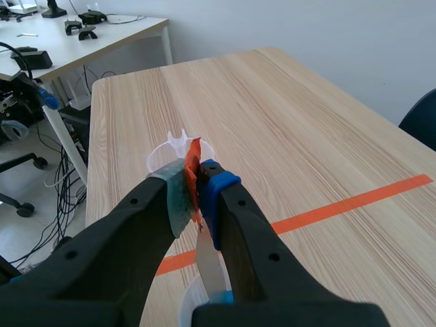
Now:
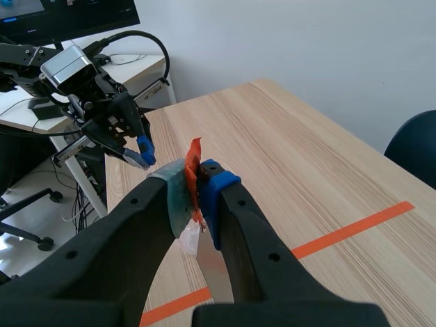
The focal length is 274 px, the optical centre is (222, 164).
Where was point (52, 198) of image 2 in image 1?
[36, 164]
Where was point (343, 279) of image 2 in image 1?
[351, 250]
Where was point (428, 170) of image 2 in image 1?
out of view
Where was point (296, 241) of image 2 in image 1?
[300, 207]
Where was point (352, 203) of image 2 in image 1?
[364, 172]
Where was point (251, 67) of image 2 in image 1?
[257, 38]
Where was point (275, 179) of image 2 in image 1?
[279, 143]
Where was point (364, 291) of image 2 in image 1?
[376, 264]
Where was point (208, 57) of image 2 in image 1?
[212, 23]
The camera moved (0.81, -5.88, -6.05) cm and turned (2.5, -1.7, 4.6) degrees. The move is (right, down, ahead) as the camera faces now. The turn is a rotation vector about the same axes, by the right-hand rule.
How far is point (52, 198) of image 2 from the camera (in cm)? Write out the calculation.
In image 1: (36, 164)
Lens distortion: small
Without the rotation = (36, 164) rotated by (-2.5, 1.7, -4.6) degrees = (48, 190)
Shift in y = 190 - 198 = -8 px, too small to triangulate
Depth ~ 175.8 cm
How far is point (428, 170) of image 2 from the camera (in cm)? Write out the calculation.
In image 1: out of view, so can't triangulate
Depth ~ 57.9 cm
